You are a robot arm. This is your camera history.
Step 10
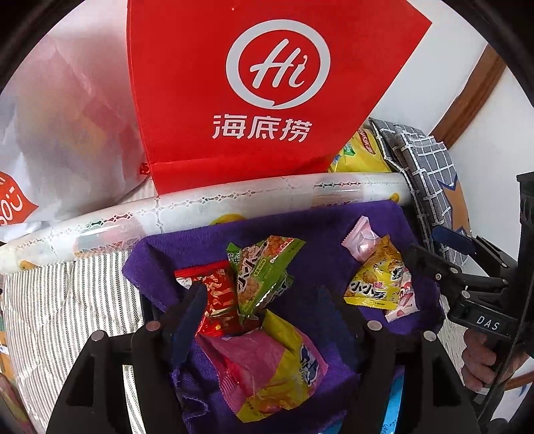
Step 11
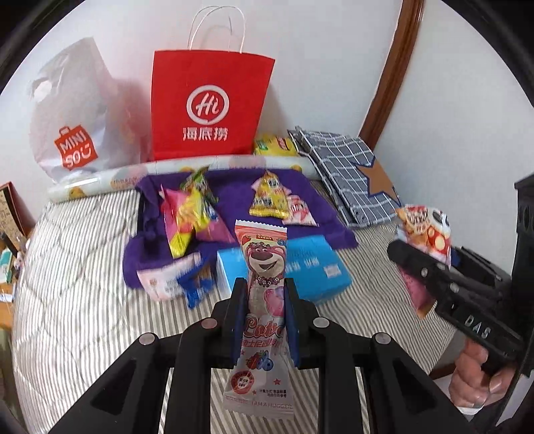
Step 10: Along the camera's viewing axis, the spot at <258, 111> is 15.4 cm out.
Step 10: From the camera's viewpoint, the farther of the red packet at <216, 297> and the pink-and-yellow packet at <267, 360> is the red packet.
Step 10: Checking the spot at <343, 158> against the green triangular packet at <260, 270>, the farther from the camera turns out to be the spot at <343, 158>.
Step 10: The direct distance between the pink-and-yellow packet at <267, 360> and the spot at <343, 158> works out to 26.1 cm.
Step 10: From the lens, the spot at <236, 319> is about 14.9 cm away.
